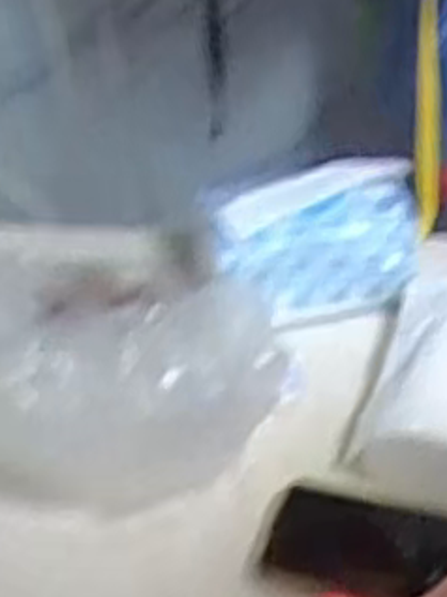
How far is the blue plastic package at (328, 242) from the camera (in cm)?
85.5
